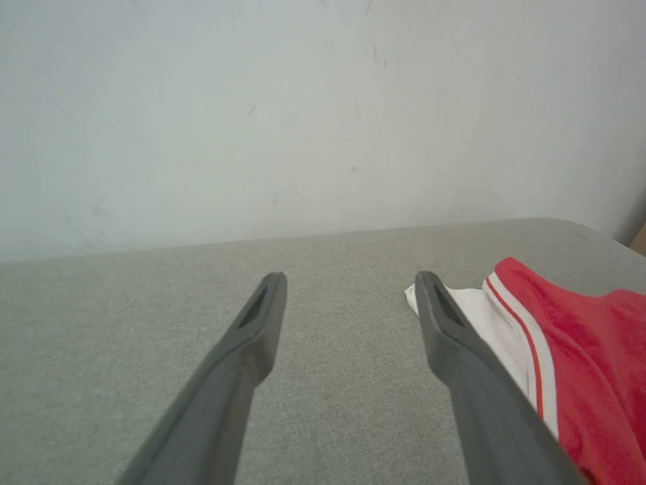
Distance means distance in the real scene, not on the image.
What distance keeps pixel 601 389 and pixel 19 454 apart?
0.336 m

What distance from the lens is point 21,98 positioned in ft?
1.233

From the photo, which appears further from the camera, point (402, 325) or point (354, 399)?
point (402, 325)

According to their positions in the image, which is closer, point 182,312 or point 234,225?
point 182,312

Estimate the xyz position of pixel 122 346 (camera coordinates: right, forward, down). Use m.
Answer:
(-0.135, 0.239, 0.070)

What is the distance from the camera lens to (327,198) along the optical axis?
54.6cm

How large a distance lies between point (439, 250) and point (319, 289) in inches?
6.48

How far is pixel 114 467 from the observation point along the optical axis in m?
0.174

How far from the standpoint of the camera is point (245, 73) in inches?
16.43

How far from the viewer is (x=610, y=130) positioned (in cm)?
63.1

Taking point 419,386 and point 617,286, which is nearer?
point 419,386

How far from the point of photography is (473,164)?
58.9 cm

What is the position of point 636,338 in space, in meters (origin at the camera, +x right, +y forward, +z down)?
(0.261, 0.245, 0.081)

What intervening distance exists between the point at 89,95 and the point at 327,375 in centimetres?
40.3

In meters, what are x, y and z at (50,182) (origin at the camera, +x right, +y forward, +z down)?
(-0.332, 0.431, -0.073)

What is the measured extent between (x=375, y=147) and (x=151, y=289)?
36.9cm

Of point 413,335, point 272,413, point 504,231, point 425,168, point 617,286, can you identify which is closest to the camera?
point 272,413

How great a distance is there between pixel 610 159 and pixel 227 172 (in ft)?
2.721

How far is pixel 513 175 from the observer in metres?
0.628

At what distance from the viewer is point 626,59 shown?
54.3 centimetres

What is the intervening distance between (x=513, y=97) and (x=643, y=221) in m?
0.749

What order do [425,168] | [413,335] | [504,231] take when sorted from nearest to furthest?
[413,335]
[504,231]
[425,168]

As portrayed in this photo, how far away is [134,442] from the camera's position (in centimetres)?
18.4
